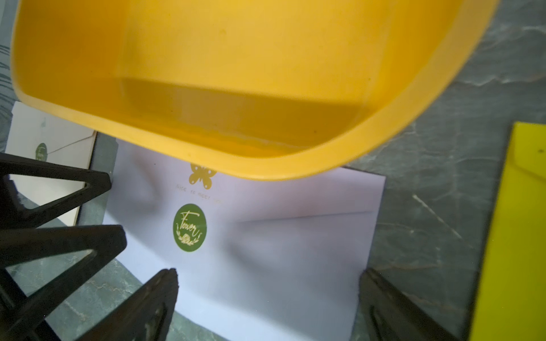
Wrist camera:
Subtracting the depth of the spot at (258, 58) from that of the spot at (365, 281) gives -3.8 cm.
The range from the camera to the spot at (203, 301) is 13.3 cm.
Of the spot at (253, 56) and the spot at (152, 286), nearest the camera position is the spot at (152, 286).
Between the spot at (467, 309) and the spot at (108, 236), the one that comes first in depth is the spot at (467, 309).
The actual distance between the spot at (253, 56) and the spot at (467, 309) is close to 16.7 cm.
